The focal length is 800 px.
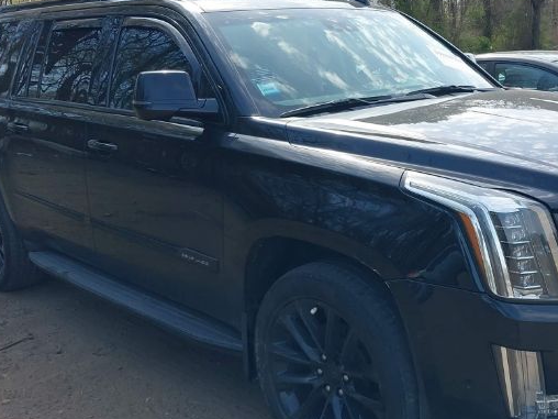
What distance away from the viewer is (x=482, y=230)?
2605 mm

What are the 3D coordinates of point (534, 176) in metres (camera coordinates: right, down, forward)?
(0.88, -0.11, 2.70)

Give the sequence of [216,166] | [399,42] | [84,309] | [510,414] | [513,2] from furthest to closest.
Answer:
[513,2], [84,309], [399,42], [216,166], [510,414]

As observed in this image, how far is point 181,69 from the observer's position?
159 inches

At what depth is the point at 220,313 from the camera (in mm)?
3852

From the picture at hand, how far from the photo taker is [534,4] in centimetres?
4168

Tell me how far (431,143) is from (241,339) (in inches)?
52.8

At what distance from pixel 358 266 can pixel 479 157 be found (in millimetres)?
632

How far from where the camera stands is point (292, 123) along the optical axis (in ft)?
11.4

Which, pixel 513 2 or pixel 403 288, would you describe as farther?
pixel 513 2

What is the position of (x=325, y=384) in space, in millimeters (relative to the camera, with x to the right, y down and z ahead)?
(193, 719, 3283)

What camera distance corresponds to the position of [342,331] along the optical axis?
3157mm

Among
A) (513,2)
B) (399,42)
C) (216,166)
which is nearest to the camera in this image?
(216,166)

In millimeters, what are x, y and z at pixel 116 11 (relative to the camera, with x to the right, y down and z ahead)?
(-906, -1111, 4582)

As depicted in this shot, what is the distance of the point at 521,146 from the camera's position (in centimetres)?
297

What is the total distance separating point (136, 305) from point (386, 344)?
185cm

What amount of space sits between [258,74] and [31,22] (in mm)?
2392

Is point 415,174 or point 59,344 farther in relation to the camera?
point 59,344

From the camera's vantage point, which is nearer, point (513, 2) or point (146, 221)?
point (146, 221)

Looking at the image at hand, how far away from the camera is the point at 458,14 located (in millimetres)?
36516

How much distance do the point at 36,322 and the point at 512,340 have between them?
3.76m

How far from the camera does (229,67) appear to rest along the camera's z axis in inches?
149

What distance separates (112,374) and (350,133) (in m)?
2.17
